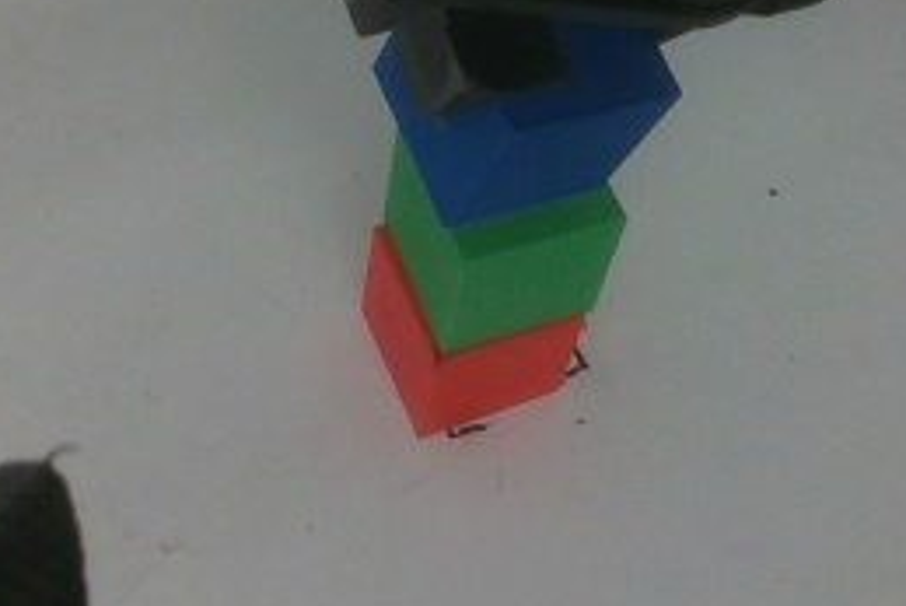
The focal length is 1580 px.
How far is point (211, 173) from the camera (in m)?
0.54
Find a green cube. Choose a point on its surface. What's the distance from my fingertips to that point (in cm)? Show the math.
Where the fingertips would meet: pixel (581, 546), depth ≈ 11.9 cm
Green cube: pixel (508, 274), depth ≈ 42.5 cm
Forward = object depth − fingertip depth = 42.5 − 11.9 = 30.6 cm
Right of the fingertips ≈ -1.0 cm
Down from the fingertips ≈ 0.1 cm
Distance = √(forward² + right² + down²) = √(30.6² + (-1.0)² + 0.1²) = 30.6 cm
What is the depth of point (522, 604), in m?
0.46
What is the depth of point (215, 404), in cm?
48.7
